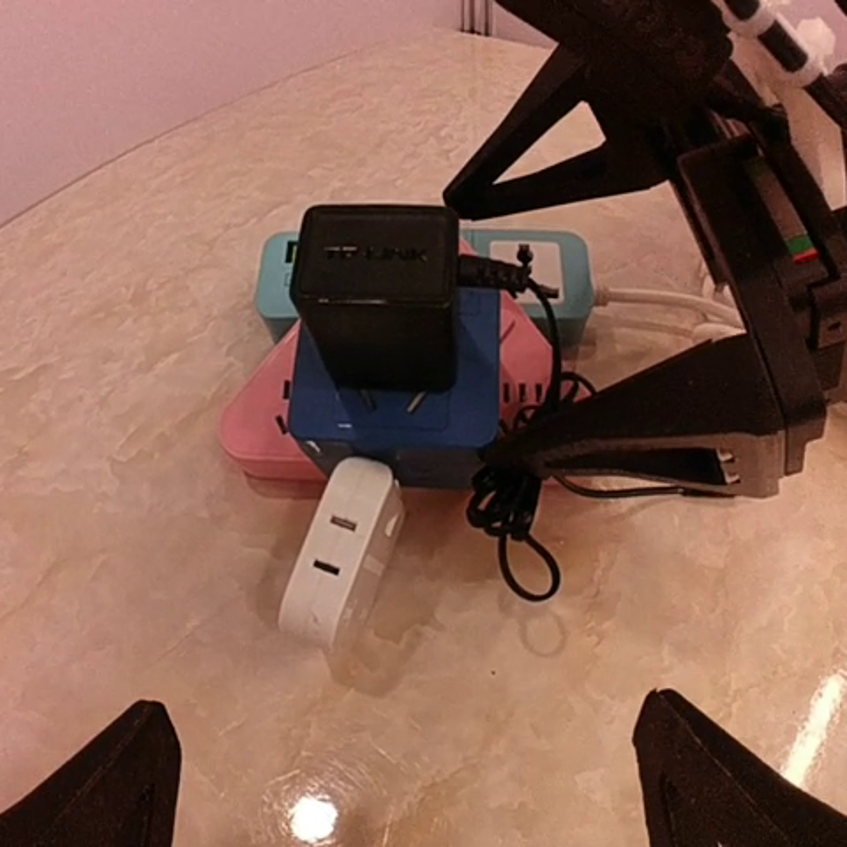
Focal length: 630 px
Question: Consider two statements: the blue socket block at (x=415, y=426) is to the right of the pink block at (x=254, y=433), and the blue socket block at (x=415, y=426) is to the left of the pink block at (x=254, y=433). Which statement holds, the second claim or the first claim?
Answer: The first claim

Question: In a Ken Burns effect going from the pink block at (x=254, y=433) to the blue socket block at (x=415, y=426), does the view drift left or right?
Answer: Right

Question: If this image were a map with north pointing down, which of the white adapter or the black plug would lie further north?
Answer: The white adapter

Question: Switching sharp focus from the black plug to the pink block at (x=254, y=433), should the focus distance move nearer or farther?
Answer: Farther

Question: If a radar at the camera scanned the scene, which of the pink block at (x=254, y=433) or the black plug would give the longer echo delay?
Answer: The pink block

